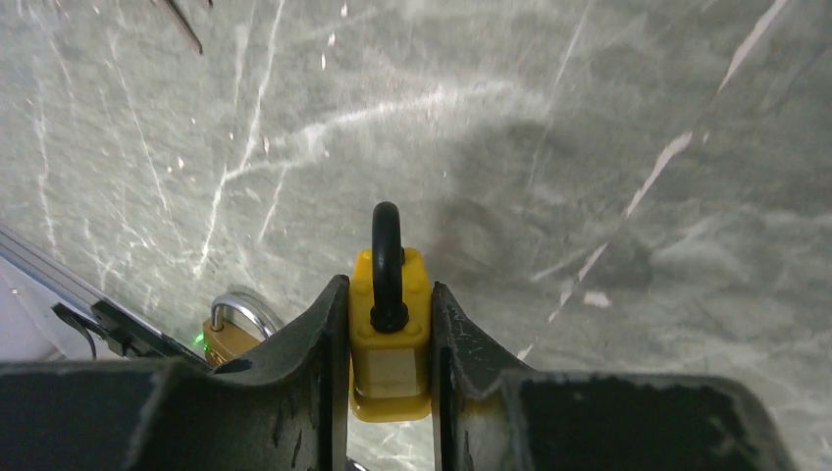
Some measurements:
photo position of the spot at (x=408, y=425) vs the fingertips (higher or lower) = lower
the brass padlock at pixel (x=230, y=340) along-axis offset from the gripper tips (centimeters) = 4.4
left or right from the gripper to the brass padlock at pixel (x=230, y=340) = left
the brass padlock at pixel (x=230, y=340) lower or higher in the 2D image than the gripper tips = lower
